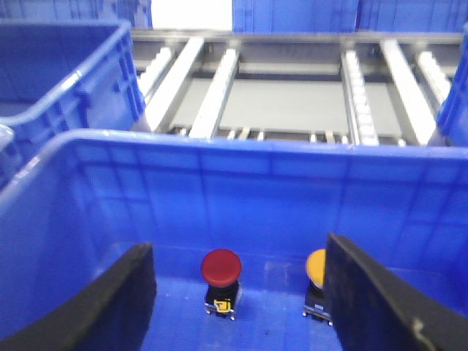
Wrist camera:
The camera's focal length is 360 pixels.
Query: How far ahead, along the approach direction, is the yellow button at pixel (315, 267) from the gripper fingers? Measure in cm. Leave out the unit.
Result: 17.7
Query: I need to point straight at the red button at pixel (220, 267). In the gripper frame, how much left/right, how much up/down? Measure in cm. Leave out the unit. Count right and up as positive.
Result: [-1.5, -13.5]
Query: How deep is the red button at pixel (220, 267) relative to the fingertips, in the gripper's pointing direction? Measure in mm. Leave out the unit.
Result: 185
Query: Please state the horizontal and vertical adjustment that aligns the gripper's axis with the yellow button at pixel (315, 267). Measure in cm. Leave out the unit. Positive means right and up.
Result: [7.1, -12.9]
